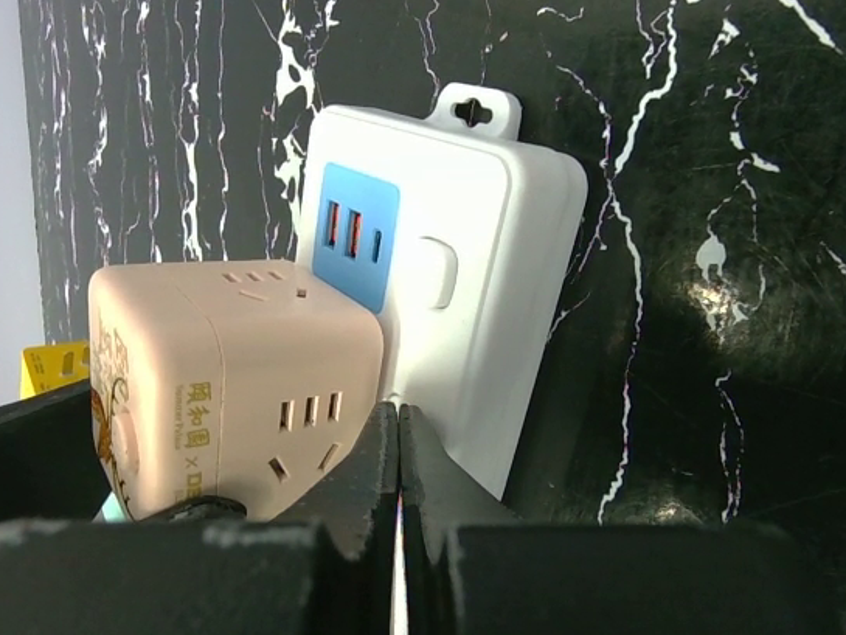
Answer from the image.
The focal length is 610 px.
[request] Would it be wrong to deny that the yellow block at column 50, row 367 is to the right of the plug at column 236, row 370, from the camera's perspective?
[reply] no
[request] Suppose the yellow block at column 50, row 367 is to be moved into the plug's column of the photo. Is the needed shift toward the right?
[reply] yes
